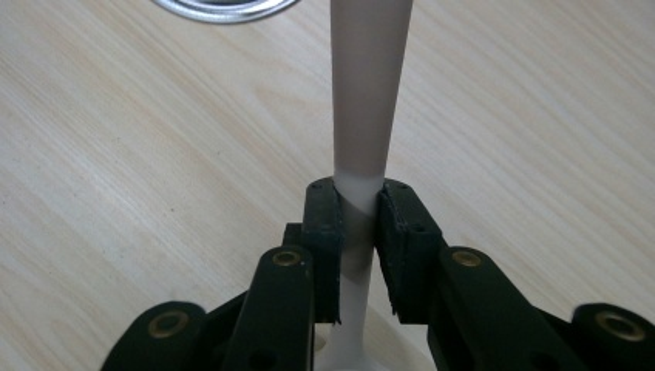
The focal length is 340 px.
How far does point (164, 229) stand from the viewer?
0.637 ft

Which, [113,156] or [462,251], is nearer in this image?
[462,251]

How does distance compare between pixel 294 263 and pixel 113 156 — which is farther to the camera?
pixel 113 156

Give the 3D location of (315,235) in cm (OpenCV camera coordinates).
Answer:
(-0.2, 1.1, 7.4)

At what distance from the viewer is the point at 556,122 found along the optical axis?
21.4 centimetres

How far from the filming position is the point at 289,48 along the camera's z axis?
0.210 m

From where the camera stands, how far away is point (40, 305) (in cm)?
18.7

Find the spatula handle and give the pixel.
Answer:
[363,116]

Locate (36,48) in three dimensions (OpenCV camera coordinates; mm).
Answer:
(-177, -83, 203)

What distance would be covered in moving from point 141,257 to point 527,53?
0.889 ft

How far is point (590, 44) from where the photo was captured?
0.725 ft

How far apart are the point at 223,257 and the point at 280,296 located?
0.145 metres

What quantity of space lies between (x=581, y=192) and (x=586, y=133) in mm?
39

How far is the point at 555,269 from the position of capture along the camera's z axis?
0.203m

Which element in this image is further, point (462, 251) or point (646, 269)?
point (646, 269)

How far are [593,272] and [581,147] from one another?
0.078m

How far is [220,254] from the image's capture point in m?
0.194

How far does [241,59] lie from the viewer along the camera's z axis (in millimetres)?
208
